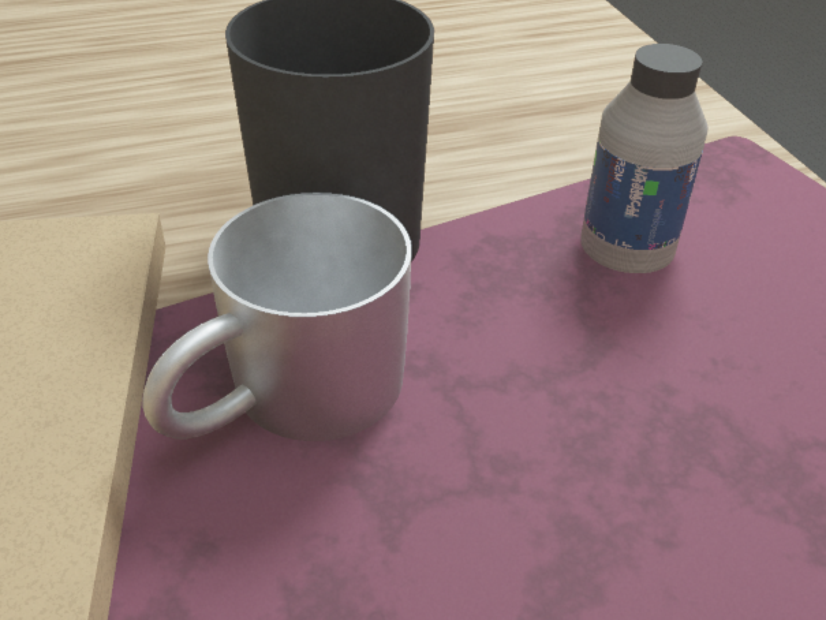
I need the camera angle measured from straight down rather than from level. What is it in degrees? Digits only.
49
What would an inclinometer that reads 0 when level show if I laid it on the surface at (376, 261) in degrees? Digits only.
88
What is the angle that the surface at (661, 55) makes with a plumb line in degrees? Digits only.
90
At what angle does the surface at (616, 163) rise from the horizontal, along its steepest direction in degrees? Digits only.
90
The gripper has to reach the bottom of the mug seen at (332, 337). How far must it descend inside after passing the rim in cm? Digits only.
6.7
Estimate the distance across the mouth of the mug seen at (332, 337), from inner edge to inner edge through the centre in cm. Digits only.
7.5
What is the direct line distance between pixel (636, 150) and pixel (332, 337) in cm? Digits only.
17.7
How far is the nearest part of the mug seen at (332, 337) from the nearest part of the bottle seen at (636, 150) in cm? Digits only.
12.1
